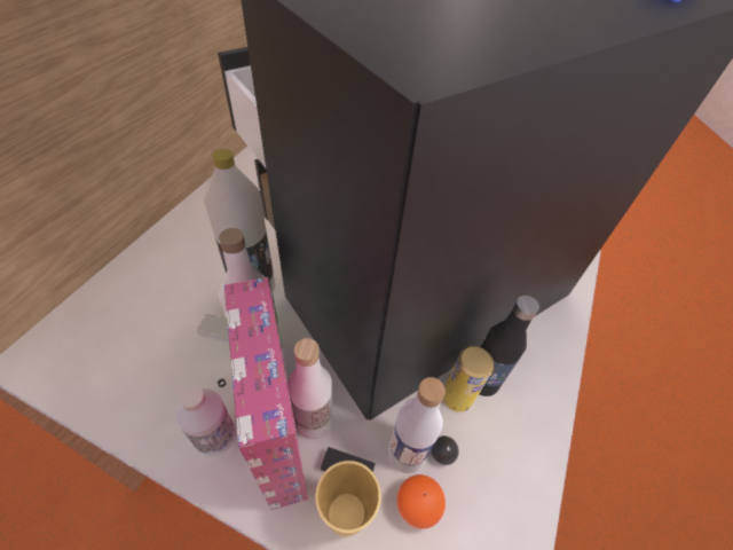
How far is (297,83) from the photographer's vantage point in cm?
42.0

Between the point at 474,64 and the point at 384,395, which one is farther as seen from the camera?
the point at 384,395

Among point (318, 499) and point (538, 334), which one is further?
point (538, 334)

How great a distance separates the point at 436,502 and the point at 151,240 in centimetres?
76.7

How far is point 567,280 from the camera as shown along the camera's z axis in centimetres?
80.9

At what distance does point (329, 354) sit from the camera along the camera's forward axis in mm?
742

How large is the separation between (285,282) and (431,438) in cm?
39.6

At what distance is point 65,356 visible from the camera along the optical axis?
29.42 inches

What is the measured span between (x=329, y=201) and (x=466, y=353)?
325 mm

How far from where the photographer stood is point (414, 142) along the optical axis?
306mm

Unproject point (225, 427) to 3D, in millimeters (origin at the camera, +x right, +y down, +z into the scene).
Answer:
(-205, 222, 622)

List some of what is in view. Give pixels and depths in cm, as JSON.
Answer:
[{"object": "cup", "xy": [348, 497], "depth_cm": 62.6}, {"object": "ball", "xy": [444, 450], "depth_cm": 64.1}, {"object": "bottle", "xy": [417, 427], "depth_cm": 53.8}]

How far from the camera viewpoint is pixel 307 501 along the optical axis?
62.4 cm

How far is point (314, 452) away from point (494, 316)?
358mm

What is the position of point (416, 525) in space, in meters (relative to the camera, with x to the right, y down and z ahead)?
(0.067, 0.337, 0.578)

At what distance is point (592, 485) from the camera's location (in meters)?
1.381

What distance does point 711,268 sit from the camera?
203.6 cm

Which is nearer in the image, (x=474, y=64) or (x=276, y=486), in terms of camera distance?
(x=474, y=64)
